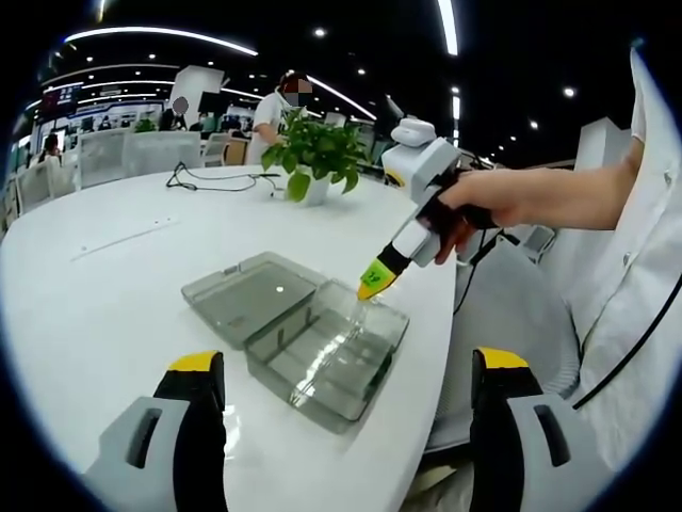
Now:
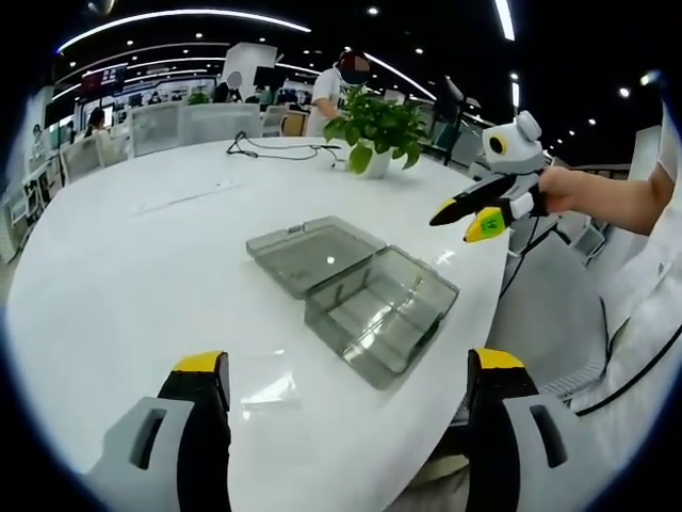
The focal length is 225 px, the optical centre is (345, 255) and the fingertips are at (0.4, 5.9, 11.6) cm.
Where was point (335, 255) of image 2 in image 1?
[274, 295]
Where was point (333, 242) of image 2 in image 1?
[271, 281]
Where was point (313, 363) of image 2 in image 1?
[262, 414]
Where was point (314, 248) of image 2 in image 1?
[252, 289]
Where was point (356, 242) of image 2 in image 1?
[295, 279]
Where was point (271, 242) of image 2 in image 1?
[207, 287]
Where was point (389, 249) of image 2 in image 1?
[330, 283]
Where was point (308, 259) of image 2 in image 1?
[246, 303]
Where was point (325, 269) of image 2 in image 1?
[265, 313]
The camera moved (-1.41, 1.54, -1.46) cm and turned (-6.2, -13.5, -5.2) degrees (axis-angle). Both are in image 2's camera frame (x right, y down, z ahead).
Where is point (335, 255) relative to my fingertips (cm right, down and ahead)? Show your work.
Match in image 1: (274, 295)
Lens distortion: too large to triangulate
Depth ~ 29.3 cm
Right of the camera = (x - centre x) * depth / focal length = (335 - 345) * 29.3 / 225 = -1.3 cm
Down from the camera = (y - centre y) * depth / focal length = (255 - 255) * 29.3 / 225 = 0.0 cm
Offset = (right, down, depth) - fingertips = (-1.3, 0.0, 29.3) - (0.4, 5.9, 11.6) = (-1.7, -5.9, 17.7) cm
Between the fingers? no
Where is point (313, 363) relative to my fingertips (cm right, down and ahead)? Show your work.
Match in image 1: (262, 414)
Lens distortion: too large to triangulate
Depth ~ 19.3 cm
Right of the camera ~ -3.0 cm
Down from the camera ~ 10.2 cm
Offset = (right, down, depth) - fingertips = (-3.0, 10.2, 19.3) - (0.4, 5.9, 11.6) = (-3.4, 4.3, 7.7) cm
Between the fingers? no
